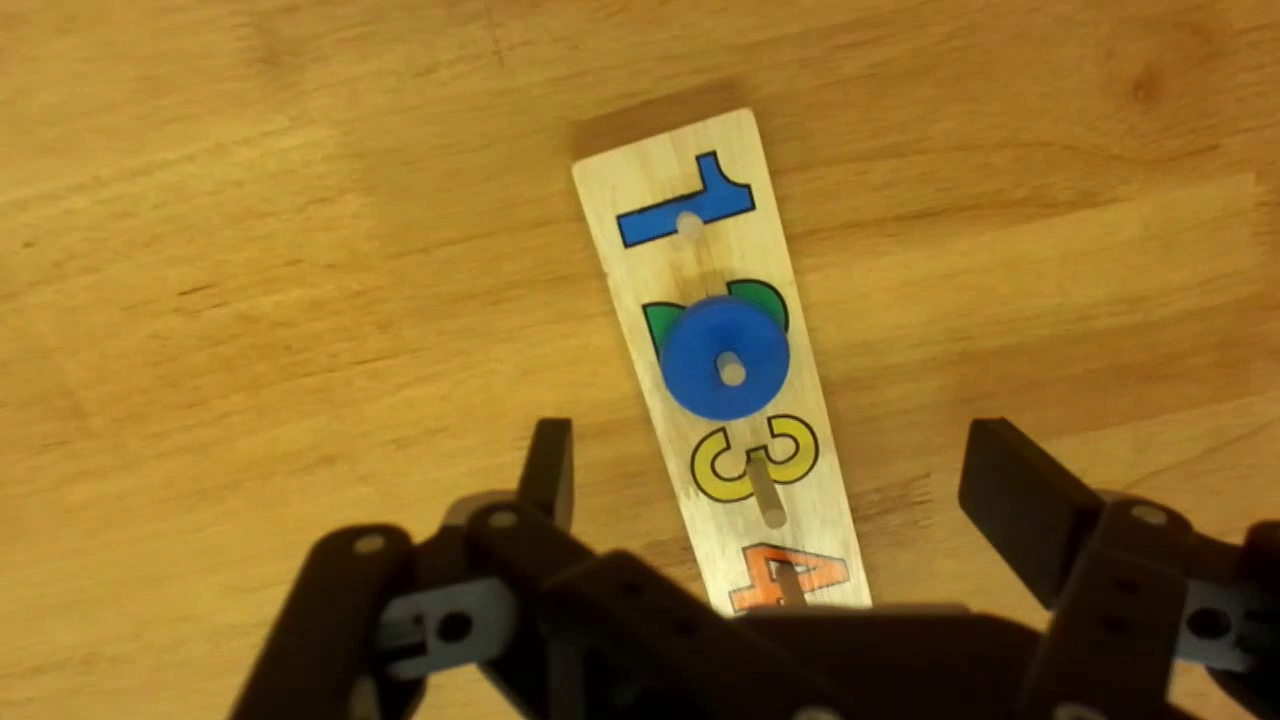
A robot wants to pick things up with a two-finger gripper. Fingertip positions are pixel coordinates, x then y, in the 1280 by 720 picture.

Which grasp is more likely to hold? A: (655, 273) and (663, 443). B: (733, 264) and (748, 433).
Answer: B

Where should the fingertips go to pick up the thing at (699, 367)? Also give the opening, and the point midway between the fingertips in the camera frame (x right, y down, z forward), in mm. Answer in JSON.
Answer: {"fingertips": [[630, 392], [816, 313]], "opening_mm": 58, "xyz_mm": [23, -3, 212]}

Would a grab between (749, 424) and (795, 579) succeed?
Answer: No

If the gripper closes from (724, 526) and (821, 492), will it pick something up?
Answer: Yes

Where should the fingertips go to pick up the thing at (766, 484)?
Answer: [[721, 509], [811, 478]]

